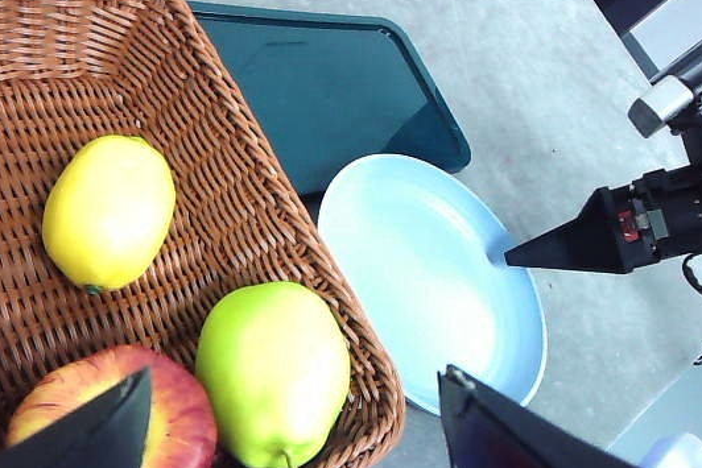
- gripper aperture needed for the lemon located at (107, 210)? Round it.
- 5 cm
- How much distance separates the camera from the green fruit located at (273, 372)? Round it.
- 24 cm
- In three-dimensional space, how far apart are the green fruit located at (273, 372) and the black tray located at (316, 81)? Round it.
- 29 cm
